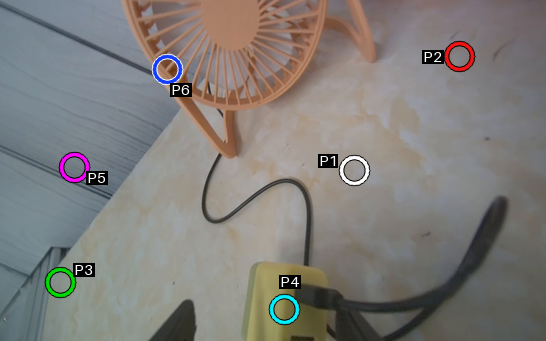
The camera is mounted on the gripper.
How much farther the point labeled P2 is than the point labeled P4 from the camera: 47 mm.
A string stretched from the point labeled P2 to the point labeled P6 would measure 177 mm.
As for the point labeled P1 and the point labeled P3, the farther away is the point labeled P3.
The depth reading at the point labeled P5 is 337 mm.
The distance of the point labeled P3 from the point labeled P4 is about 439 mm.
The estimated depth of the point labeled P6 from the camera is 142 mm.
